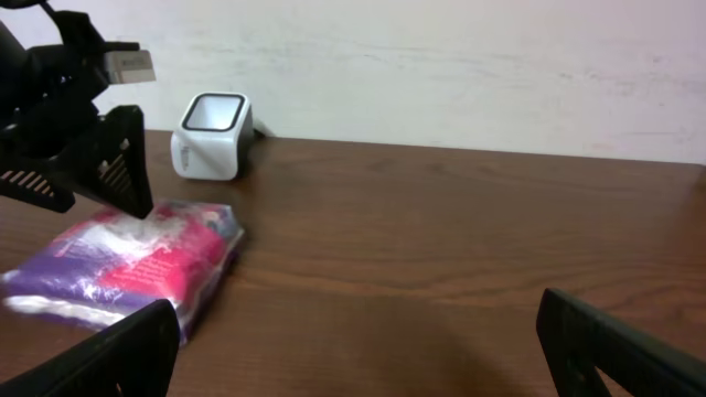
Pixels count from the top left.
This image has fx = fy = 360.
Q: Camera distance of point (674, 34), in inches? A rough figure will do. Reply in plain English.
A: Relative to the camera, point (674, 34) sits at a depth of 19 in.
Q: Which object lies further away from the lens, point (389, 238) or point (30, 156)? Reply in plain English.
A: For point (389, 238) versus point (30, 156), the deeper object is point (389, 238).
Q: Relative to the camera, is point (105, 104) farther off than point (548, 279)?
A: yes
